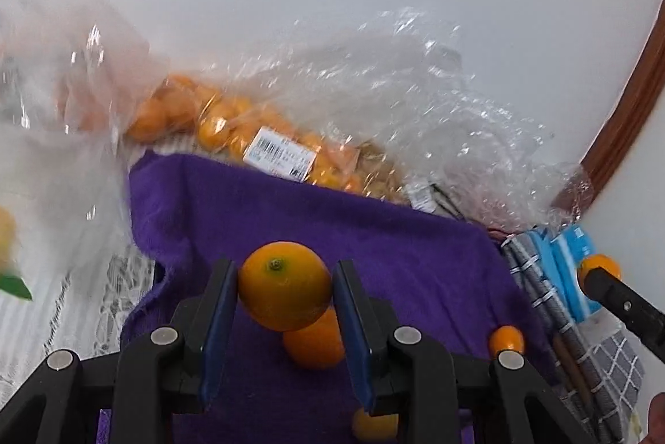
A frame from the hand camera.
Which is nearer to the camera, would you say: the orange located at column 284, row 282 or the purple towel?
Options: the purple towel | the orange
the orange
What does the orange located at column 284, row 282 measure across?
Options: 3.1 cm | 1.6 cm
3.1 cm
I want to know how far the orange located at column 284, row 282 is from the purple towel located at column 275, row 432.
Options: 22.0 cm | 10.8 cm | 5.3 cm | 44.9 cm
10.8 cm
